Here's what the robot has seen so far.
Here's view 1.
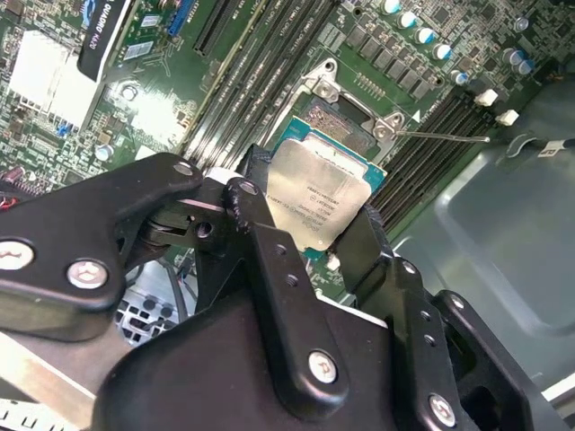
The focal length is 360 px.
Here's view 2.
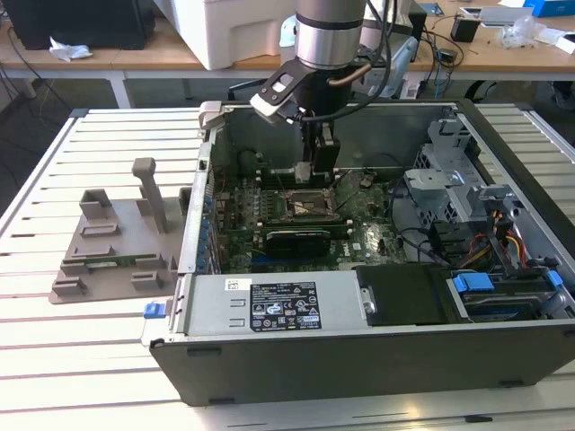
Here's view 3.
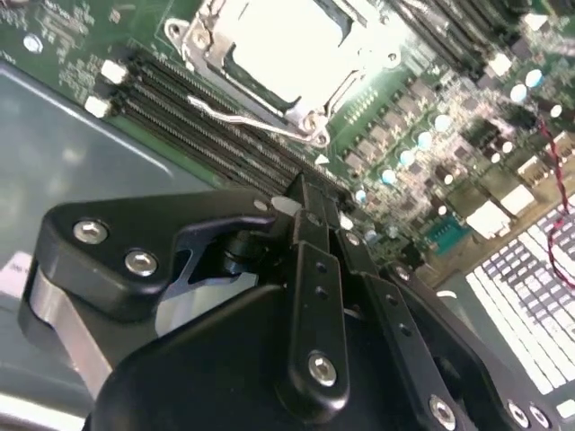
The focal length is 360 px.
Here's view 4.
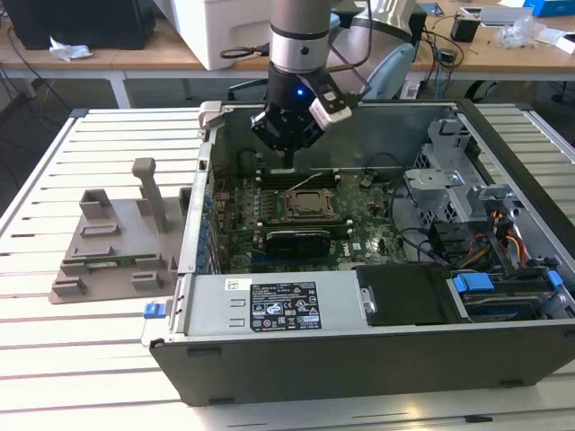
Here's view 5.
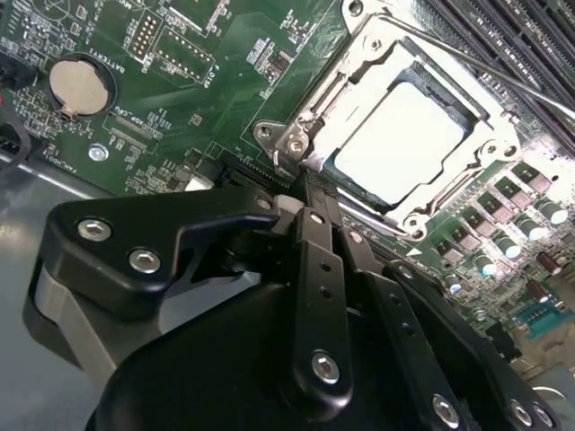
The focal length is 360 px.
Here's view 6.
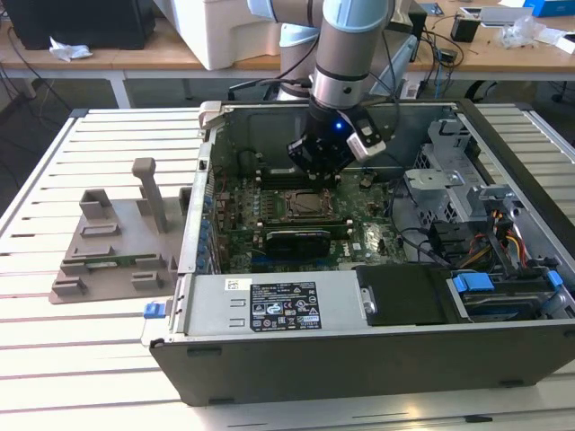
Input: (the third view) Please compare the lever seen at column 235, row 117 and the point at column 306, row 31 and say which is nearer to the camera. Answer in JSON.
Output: {"result": "point at column 306, row 31"}
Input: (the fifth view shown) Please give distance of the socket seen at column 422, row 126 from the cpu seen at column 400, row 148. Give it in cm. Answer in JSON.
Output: {"result_cm": 1.2}
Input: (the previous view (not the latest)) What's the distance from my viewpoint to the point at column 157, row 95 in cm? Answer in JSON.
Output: {"result_cm": 13.7}
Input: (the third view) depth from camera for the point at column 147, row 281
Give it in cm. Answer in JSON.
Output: {"result_cm": 6.8}
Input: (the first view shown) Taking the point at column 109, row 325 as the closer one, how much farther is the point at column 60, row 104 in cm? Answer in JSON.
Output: {"result_cm": 15.3}
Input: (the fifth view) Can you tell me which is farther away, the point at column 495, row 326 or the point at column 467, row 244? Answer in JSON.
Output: {"result": "point at column 495, row 326"}
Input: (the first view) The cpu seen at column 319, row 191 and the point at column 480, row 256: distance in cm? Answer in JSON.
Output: {"result_cm": 12.1}
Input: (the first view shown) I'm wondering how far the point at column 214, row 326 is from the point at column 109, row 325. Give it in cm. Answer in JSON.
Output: {"result_cm": 1.9}
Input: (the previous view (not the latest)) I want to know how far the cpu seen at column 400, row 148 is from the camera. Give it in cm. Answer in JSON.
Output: {"result_cm": 14.7}
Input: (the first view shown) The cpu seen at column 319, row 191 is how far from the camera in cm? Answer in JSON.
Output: {"result_cm": 14.4}
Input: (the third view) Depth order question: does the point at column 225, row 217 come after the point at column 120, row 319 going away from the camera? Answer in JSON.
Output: {"result": true}
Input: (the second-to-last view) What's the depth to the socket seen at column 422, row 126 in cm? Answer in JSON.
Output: {"result_cm": 14.2}
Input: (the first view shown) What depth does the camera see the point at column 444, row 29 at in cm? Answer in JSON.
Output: {"result_cm": 20.7}
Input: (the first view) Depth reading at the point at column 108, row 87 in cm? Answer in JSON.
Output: {"result_cm": 22.0}
